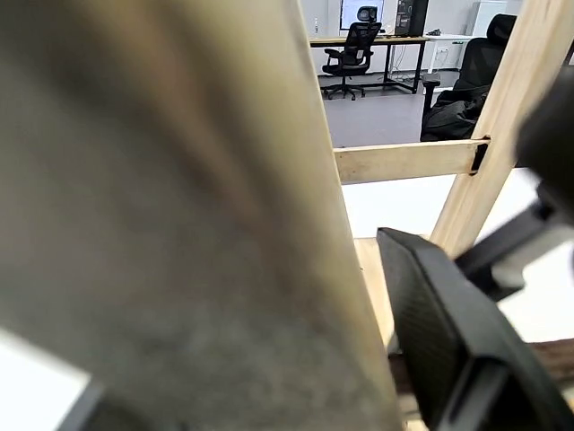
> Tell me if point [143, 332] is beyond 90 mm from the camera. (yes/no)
No
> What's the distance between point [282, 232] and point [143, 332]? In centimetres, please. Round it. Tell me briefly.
A straight line from point [282, 232] to point [143, 332] would be 3 cm long.
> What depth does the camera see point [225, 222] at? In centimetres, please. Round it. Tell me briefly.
From the lens, point [225, 222] is about 7 cm away.
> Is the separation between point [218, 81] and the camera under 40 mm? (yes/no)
No
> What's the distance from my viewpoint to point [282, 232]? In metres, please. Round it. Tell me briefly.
Seen from the camera, point [282, 232] lies at a depth of 0.06 m.
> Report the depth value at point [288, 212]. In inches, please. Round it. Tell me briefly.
The depth of point [288, 212] is 2 in.
